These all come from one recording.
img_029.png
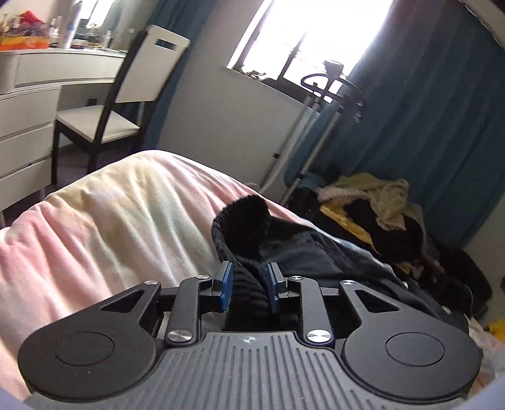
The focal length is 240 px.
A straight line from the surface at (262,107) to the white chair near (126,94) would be thirty-six inches long.
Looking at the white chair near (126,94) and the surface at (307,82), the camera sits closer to the white chair near (126,94).
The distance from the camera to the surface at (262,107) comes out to fifty-seven inches.
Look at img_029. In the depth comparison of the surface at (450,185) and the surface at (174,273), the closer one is the surface at (174,273).
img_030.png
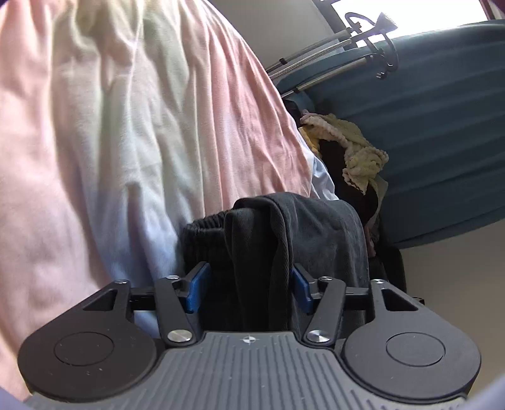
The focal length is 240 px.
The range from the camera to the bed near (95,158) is five inches.
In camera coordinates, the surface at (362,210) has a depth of forty-eight inches.
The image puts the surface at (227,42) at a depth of eleven inches.
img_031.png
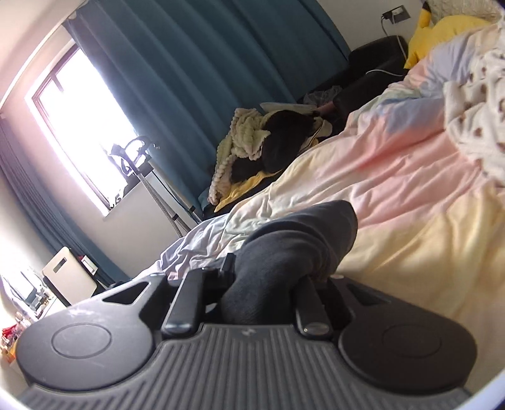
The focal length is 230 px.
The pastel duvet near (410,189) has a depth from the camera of twelve inches.
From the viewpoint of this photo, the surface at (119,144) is forty-seven inches away.
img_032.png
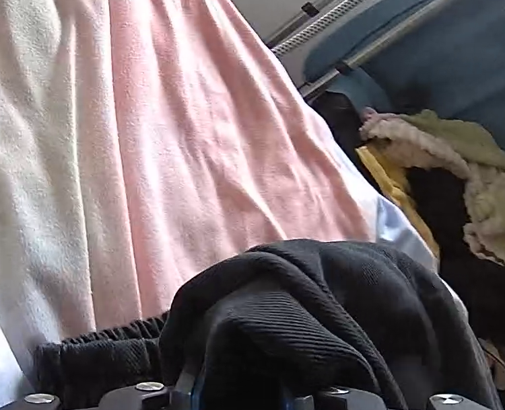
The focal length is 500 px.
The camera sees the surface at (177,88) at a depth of twelve inches.
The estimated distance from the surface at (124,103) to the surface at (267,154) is five inches.
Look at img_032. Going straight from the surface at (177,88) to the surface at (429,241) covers thirty-seven inches.
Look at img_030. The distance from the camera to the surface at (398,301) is three inches.
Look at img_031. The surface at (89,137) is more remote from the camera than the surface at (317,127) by fifteen inches.
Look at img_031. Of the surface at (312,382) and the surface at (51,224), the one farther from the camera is the surface at (51,224).
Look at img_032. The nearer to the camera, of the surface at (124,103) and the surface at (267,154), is the surface at (124,103).
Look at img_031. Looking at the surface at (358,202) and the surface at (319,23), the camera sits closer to the surface at (358,202).
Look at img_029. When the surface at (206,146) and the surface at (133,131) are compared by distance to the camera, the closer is the surface at (133,131).
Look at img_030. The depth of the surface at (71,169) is five inches.
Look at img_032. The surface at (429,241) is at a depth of forty-four inches.
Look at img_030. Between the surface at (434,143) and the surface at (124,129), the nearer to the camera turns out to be the surface at (124,129).
